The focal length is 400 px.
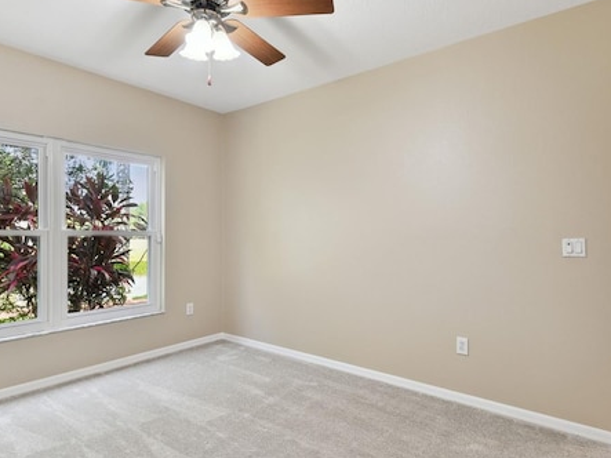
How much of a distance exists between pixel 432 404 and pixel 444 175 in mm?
1650

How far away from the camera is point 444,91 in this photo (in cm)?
293

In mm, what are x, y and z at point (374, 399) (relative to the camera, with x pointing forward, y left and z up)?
(2898, -503, -1243)

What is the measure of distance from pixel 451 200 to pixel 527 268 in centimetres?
68

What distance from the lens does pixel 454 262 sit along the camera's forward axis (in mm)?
2903

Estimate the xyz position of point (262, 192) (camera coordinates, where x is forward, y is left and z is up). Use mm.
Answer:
(4189, 453, 388)

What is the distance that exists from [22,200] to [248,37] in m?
2.22

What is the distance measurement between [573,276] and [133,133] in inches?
145

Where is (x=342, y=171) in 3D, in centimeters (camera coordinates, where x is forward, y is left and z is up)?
(353, -33, 51)

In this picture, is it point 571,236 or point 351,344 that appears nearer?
point 571,236

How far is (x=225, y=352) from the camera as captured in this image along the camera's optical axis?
4.00 metres

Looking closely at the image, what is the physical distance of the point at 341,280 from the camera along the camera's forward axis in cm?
354

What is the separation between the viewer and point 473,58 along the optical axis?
2797 millimetres

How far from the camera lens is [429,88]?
9.87ft

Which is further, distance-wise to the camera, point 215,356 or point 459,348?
point 215,356

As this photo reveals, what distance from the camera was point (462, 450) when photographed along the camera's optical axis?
2211 mm

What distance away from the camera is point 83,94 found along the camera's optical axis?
11.0 ft

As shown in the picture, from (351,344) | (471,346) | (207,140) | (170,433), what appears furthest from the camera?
(207,140)

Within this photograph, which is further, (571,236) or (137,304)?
(137,304)

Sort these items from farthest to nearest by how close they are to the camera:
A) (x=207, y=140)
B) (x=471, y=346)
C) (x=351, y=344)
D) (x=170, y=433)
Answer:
(x=207, y=140) > (x=351, y=344) > (x=471, y=346) > (x=170, y=433)

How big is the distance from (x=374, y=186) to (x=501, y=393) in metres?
1.76

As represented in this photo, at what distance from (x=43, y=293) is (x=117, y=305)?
26.3 inches

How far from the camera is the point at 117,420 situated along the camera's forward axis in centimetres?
256
